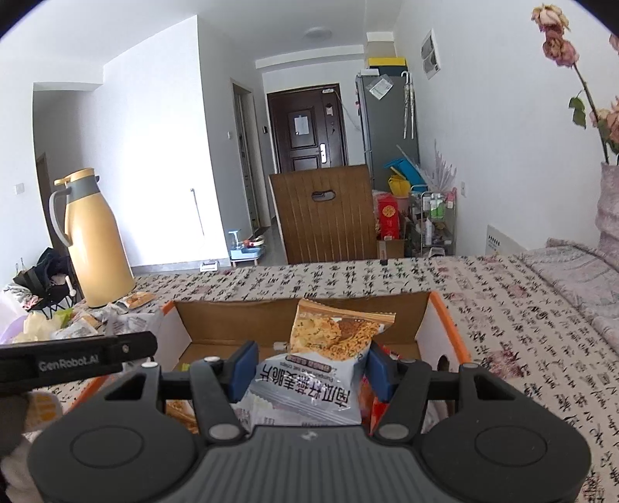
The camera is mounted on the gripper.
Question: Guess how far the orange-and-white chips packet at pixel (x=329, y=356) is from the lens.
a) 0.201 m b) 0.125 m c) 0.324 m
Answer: b)

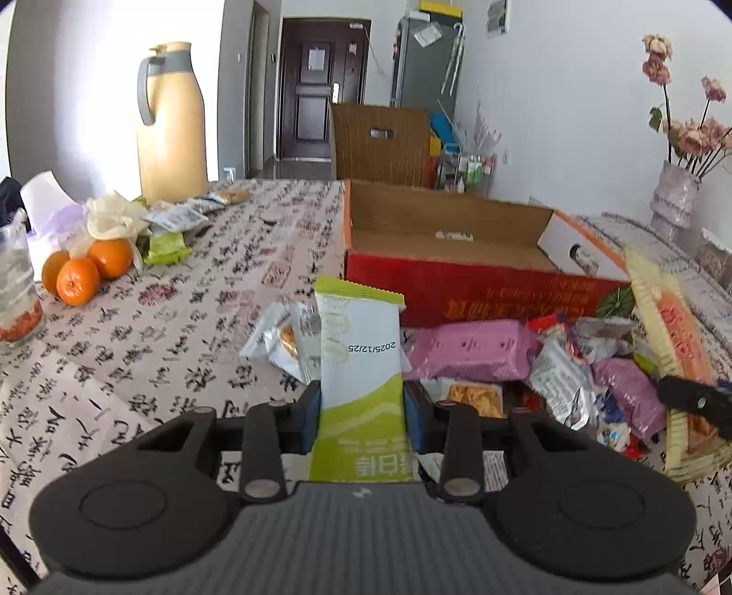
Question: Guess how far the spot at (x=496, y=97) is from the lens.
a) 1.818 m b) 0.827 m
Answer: a)

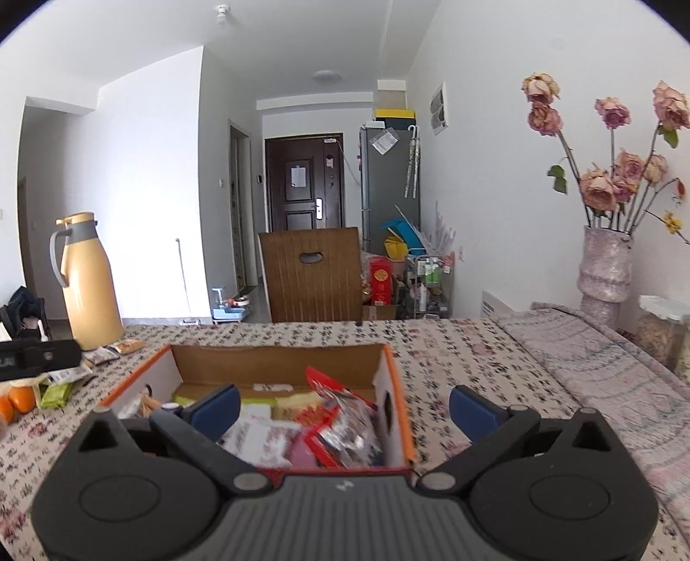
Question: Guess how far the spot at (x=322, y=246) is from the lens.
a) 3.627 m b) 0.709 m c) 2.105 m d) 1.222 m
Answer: d)

